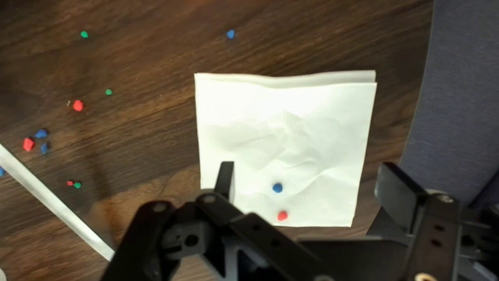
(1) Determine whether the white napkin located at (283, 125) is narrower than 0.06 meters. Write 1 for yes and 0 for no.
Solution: 0
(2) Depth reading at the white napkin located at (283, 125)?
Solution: 0.203 meters
